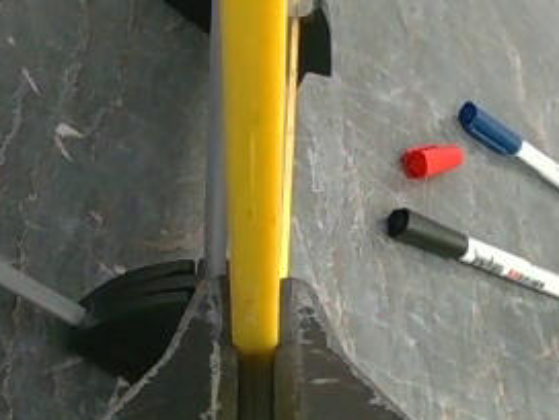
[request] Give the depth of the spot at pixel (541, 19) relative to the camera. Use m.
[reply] 0.678 m
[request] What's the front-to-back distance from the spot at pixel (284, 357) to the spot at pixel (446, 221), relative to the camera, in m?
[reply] 0.272 m
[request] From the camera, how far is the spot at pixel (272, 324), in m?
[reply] 0.109 m
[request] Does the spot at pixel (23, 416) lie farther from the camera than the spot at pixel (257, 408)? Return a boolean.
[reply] true
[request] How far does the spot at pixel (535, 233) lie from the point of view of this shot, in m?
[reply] 0.445 m
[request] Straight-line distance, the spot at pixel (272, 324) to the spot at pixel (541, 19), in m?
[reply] 0.624 m
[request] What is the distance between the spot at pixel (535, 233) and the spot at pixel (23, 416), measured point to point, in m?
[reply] 0.315 m
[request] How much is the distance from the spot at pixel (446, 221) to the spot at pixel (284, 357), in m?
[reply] 0.282 m
